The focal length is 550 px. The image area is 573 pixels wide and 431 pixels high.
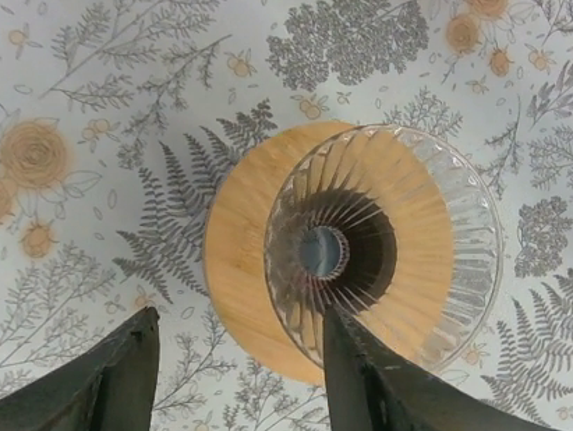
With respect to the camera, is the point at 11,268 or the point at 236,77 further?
the point at 236,77

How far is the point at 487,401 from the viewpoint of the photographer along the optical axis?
43.4 cm

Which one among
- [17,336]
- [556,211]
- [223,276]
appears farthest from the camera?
[556,211]

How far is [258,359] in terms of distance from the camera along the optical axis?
0.237m

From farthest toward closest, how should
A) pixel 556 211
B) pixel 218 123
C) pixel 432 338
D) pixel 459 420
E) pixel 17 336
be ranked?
1. pixel 556 211
2. pixel 218 123
3. pixel 17 336
4. pixel 432 338
5. pixel 459 420

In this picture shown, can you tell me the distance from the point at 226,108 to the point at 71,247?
143 millimetres

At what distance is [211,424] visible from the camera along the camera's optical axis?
370 mm

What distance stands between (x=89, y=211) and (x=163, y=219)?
4.9 cm

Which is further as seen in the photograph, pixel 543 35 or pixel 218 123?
pixel 543 35

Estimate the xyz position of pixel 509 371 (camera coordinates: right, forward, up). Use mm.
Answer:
(178, 442, -125)

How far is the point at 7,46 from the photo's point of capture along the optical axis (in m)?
0.347

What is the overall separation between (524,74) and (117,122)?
325 mm

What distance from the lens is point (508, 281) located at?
0.447m

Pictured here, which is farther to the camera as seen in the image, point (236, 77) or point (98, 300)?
point (236, 77)

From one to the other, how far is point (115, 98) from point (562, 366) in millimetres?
408

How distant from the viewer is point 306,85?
40.6 centimetres

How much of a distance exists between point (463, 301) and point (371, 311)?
41 mm

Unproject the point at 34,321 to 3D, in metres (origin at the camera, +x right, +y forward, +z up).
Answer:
(-0.164, 0.340, -0.069)

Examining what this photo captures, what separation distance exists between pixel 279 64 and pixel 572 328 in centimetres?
32.0

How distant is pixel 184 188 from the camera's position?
37.5cm

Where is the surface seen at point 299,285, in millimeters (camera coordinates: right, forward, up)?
(5, 229, -29)

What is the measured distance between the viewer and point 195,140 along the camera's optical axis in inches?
14.93

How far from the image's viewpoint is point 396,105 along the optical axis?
1.398 feet
